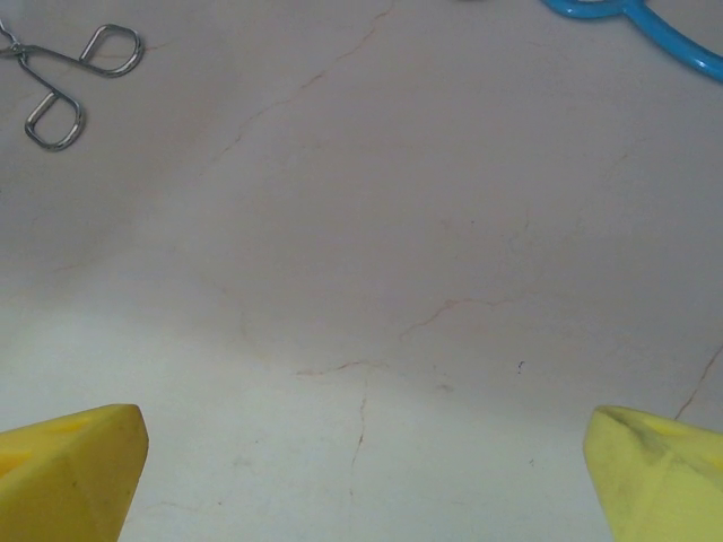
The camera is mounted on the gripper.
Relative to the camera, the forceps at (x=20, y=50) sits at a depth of 13.3 in.
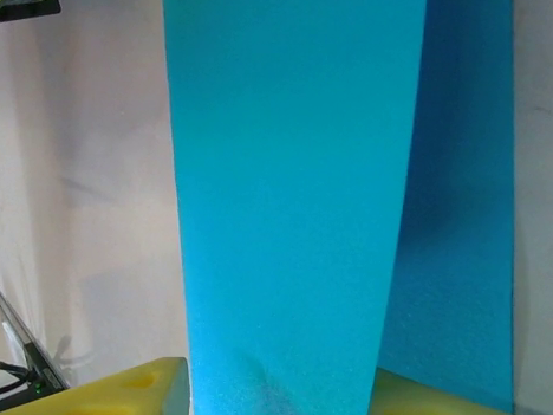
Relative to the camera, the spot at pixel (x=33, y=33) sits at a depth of 9.8 in.
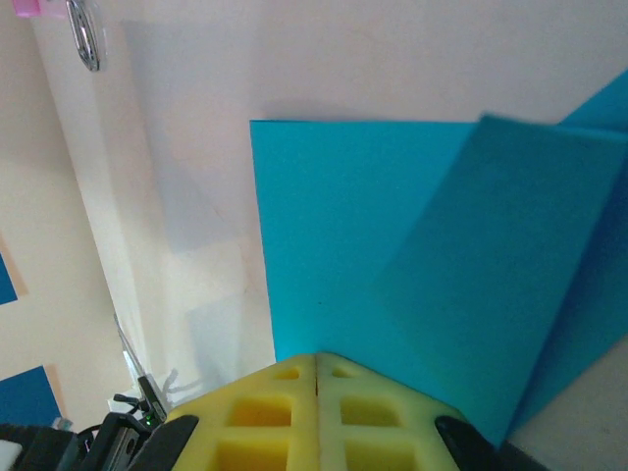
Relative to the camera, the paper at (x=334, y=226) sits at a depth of 3.1 in.
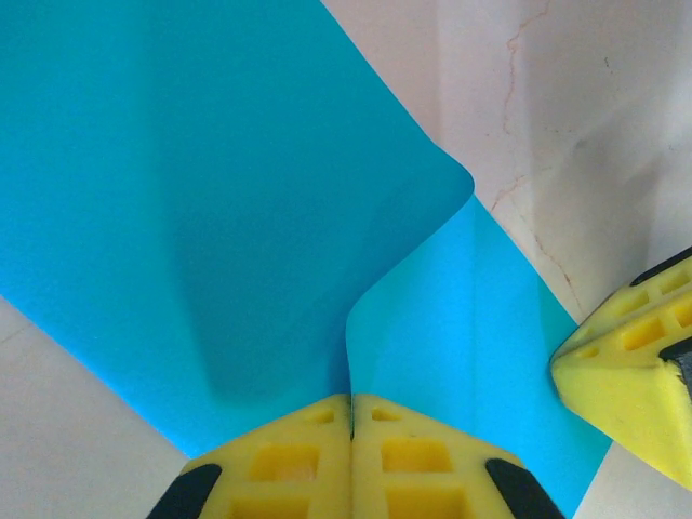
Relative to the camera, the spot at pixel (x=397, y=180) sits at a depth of 4.5 in.
